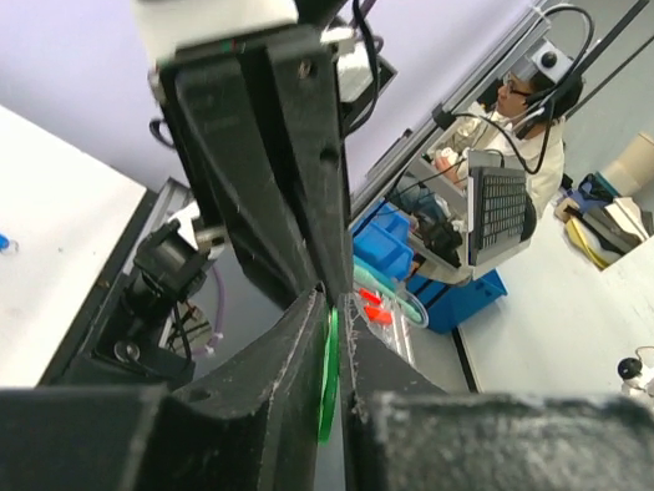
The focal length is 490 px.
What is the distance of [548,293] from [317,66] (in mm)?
2716

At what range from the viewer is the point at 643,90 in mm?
3029

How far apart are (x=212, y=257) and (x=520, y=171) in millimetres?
606

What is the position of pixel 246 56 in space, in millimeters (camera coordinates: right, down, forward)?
(-28, -67, 173)

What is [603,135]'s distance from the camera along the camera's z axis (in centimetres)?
310.4

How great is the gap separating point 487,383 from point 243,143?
8.850ft

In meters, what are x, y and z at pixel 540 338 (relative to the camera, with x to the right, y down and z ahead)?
(1.103, 0.480, 2.487)

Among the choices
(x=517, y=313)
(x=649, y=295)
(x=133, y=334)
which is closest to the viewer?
(x=133, y=334)

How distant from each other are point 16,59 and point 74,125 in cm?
12.0

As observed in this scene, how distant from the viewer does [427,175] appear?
0.886 metres

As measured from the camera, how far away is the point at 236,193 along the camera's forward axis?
17.9 cm

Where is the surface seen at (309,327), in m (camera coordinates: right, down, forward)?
(-0.004, 0.019, 0.117)

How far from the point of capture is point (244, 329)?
763 millimetres

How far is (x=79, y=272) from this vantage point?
639 mm

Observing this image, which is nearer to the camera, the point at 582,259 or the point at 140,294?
the point at 140,294

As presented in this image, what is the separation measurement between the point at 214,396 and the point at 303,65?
0.132 m

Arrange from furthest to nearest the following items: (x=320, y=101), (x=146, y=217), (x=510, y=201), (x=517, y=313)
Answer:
(x=517, y=313), (x=510, y=201), (x=146, y=217), (x=320, y=101)

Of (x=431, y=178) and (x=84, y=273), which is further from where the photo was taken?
(x=431, y=178)

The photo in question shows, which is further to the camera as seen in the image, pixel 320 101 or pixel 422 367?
pixel 422 367

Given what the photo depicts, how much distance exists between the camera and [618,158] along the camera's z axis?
2.748m

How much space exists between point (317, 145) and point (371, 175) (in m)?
0.696

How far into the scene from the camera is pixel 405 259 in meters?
1.200

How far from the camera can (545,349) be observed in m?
2.431
